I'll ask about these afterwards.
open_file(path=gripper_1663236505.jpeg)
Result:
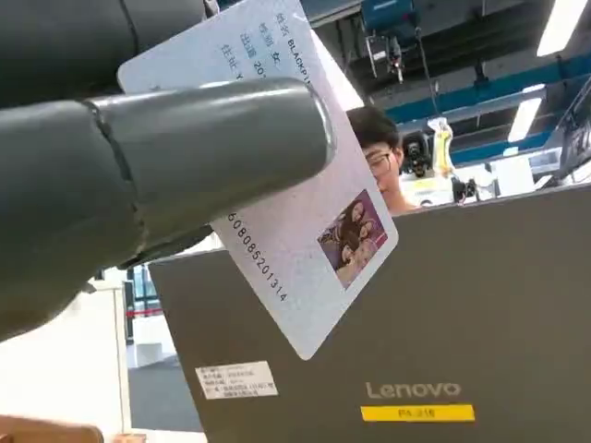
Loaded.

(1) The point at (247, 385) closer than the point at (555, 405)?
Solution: No.
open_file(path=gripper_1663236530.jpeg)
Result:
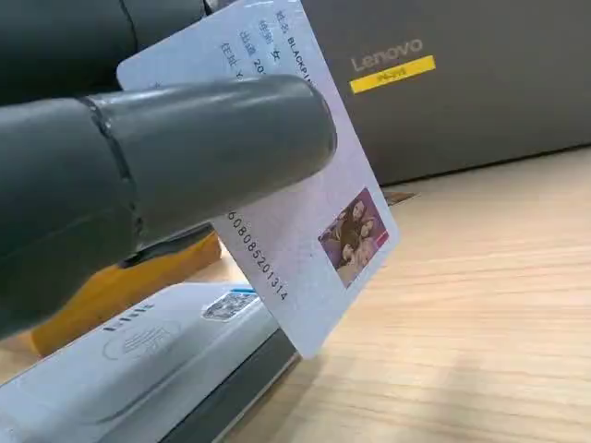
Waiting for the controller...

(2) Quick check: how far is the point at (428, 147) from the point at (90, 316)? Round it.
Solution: Around 32 cm, point to point.
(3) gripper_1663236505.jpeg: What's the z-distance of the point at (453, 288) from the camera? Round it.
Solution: Its depth is about 25 cm.
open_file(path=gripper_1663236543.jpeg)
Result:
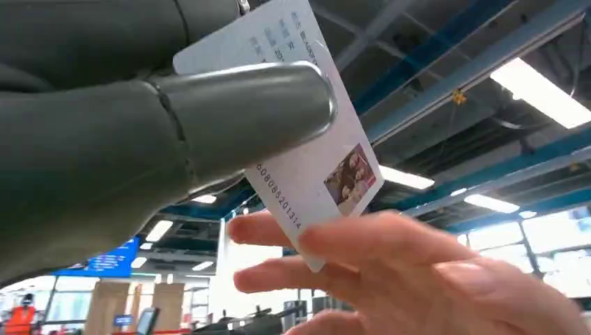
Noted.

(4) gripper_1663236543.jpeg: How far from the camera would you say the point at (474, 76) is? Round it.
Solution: Looks like 207 cm.
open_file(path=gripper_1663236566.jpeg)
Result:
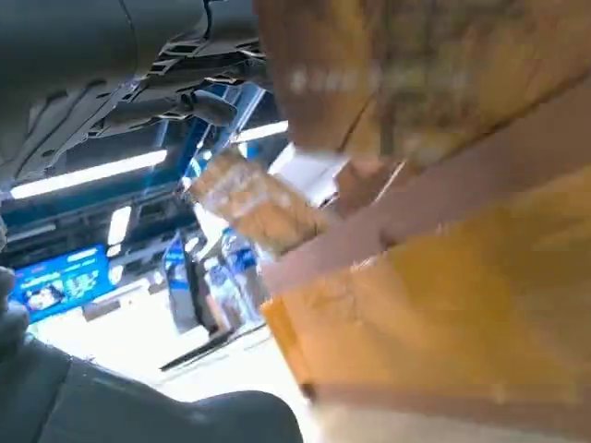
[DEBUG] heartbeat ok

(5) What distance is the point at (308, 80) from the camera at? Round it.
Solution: Estimated at 9 cm.
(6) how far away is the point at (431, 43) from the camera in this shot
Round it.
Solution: Its depth is about 7 cm.
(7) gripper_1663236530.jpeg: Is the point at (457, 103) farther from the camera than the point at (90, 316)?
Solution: Yes.
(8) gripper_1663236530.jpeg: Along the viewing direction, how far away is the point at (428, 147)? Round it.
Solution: 38 cm.
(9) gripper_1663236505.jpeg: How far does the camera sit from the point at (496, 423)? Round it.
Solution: 26 cm.
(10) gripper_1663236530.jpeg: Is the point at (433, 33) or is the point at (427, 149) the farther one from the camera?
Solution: The point at (427, 149) is further.
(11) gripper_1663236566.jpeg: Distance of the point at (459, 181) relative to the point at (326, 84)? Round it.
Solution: About 4 cm.
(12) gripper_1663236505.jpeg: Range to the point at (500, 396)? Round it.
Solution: Estimated at 25 cm.
